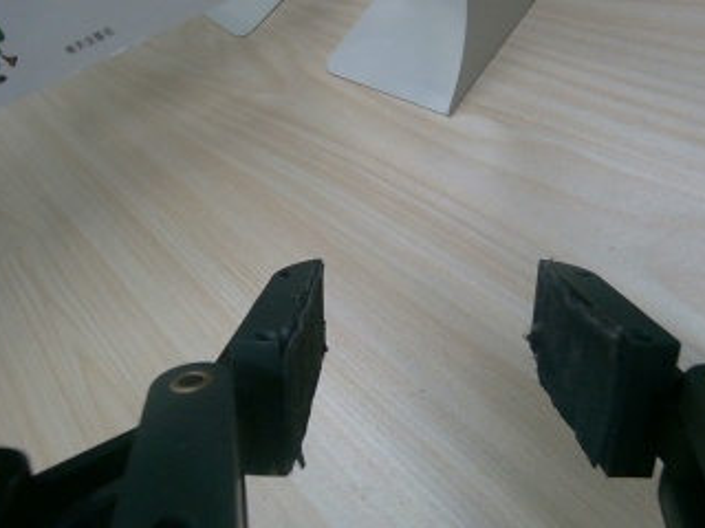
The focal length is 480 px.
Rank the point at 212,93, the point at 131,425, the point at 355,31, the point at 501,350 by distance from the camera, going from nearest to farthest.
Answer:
the point at 501,350, the point at 131,425, the point at 355,31, the point at 212,93

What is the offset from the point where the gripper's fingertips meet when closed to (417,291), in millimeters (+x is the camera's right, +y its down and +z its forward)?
(9, 2, 74)

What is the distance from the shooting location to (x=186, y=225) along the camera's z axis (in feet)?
0.823

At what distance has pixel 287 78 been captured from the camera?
0.857ft

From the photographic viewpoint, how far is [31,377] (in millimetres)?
254

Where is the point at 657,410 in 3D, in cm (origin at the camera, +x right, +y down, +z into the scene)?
(4.5, 2.2, 6.7)

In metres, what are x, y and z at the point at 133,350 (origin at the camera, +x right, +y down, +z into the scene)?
(-0.103, 0.041, 0.233)

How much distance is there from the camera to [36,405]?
0.804 feet

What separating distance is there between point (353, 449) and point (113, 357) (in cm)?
13.3

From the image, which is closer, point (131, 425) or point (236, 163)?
point (131, 425)

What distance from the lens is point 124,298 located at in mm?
249

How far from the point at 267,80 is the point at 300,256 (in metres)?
0.114

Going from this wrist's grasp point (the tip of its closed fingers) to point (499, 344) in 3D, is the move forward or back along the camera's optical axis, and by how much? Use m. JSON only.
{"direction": "forward", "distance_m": 0.053}

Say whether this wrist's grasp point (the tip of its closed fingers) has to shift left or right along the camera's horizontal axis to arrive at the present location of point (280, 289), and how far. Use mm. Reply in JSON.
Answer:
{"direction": "left", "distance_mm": 30}

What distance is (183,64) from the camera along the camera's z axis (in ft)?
1.002

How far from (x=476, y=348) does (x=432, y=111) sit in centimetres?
10.9

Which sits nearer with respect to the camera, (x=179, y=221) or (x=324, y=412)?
(x=324, y=412)

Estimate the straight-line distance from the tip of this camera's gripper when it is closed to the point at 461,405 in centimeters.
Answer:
6.9

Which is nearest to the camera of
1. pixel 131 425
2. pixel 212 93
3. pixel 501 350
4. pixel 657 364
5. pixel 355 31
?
pixel 657 364

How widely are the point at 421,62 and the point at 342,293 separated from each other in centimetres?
11.7

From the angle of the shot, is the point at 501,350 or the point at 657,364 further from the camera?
the point at 501,350

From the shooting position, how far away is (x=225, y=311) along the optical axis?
0.220 m

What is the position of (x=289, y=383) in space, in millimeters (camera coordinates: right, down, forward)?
(-10, 19, 75)

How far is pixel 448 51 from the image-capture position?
220 millimetres

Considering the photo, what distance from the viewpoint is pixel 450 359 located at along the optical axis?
170mm

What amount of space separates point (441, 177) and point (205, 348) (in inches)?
5.02

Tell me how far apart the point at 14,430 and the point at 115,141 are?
0.169 m
